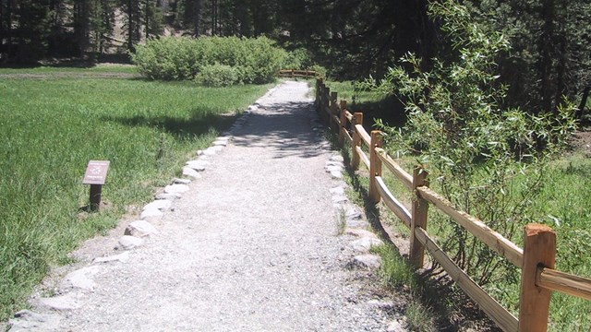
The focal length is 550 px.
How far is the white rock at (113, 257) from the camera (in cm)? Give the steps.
Endpoints: (92, 262), (129, 254)
Actual span ≈ 38.2 cm
Apparent span = sqrt((129 - 92)^2 + (262 - 254)^2) = 38 px
Depth = focal length * actual span / apparent span = 550 * 38.2 / 38 = 552.9 cm
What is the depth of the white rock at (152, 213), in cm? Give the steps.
Endpoints: (139, 217), (162, 212)
Actual span ≈ 30.3 cm
Apparent span = sqrt((162 - 139)^2 + (217 - 212)^2) = 24 px
Depth = focal length * actual span / apparent span = 550 * 30.3 / 24 = 694.4 cm
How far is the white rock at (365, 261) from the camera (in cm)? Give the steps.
Endpoints: (353, 258), (380, 262)
Actual span ≈ 28.1 cm
Apparent span = sqrt((380 - 353)^2 + (262 - 258)^2) = 27 px
Depth = focal length * actual span / apparent span = 550 * 28.1 / 27 = 572.4 cm
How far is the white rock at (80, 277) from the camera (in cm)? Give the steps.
Endpoints: (65, 277), (99, 271)
Actual span ≈ 32.0 cm
Apparent span = sqrt((99 - 65)^2 + (277 - 271)^2) = 35 px
Depth = focal length * actual span / apparent span = 550 * 32.0 / 35 = 502.9 cm
